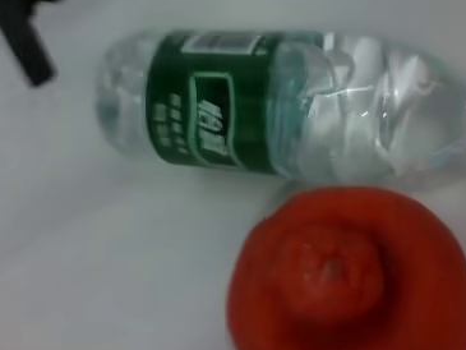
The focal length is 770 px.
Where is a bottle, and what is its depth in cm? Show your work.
Location: (314, 106)
Edge pixels: (317, 183), (324, 32)
Span in pixels = sqrt((324 - 317)^2 + (183 - 32)^2) = 151 px
Real span ≈ 5.8 cm
Depth = focal length * real span / span in pixels = 770 * 5.8 / 151 = 29.6 cm
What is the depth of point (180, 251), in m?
0.329
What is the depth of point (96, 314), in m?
0.330
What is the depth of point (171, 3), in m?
0.398
